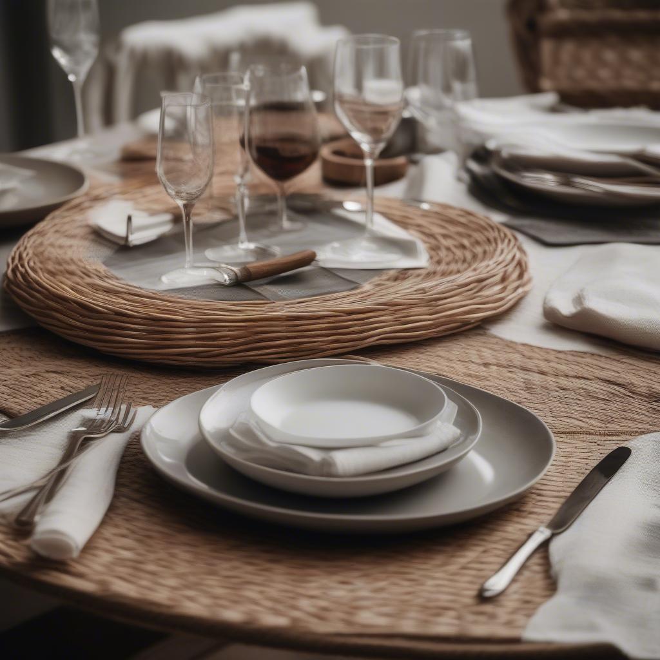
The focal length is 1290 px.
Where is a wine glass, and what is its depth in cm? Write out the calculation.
Position in the image: (368, 124)
Opposite edges: (364, 260), (370, 34)
Size in pixels = √((370 − 364)² + (260 − 34)²) = 226 px
True size ≈ 22.3 cm
Distance from the camera = focal length × true size ÷ size in pixels = 1290 × 22.3 ÷ 226 = 127.3 cm
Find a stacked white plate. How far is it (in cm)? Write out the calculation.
Position in the image: (343, 497)
Opposite edges: (142, 445), (548, 465)
Size in pixels = √((548 − 142)² + (465 − 445)²) = 406 px
True size ≈ 27.7 cm
Distance from the camera = focal length × true size ÷ size in pixels = 1290 × 27.7 ÷ 406 = 88.0 cm
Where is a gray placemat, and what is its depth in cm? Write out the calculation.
Position in the image: (258, 231)
Opposite edges: (106, 263), (383, 271)
Size in pixels = √((383 − 106)² + (271 − 263)²) = 277 px
True size ≈ 27.1 cm
Distance from the camera = focal length × true size ÷ size in pixels = 1290 × 27.1 ÷ 277 = 126.2 cm
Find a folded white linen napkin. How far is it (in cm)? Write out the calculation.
Position in the image: (338, 458)
Opposite edges: (225, 448), (455, 442)
Size in pixels = √((455 − 225)² + (448 − 442)²) = 230 px
True size ≈ 15.2 cm
Distance from the camera = focal length × true size ÷ size in pixels = 1290 × 15.2 ÷ 230 = 85.3 cm
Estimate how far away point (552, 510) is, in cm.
88.4
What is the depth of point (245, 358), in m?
1.064
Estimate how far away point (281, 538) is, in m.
0.859
